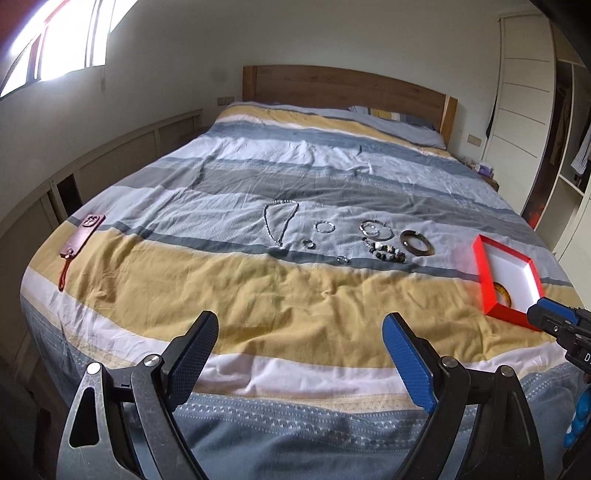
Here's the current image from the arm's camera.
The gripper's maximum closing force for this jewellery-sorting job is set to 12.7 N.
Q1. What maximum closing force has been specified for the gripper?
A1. 12.7 N

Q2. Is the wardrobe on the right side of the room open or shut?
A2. Partly open

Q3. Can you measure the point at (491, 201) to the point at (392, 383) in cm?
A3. 99.2 centimetres.

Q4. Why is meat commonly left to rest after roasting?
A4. Resting allows the meat to retain more of its juices when it is carved.

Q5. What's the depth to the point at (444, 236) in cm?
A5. 46.7 centimetres.

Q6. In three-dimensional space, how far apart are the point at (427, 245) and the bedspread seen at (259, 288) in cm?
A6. 35.4 centimetres.

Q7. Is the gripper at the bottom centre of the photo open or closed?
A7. The gripper is open, with its two fingers spread well apart.

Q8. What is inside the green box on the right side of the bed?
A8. The box is red rather than green, and it holds a gold-coloured ring-shaped item.

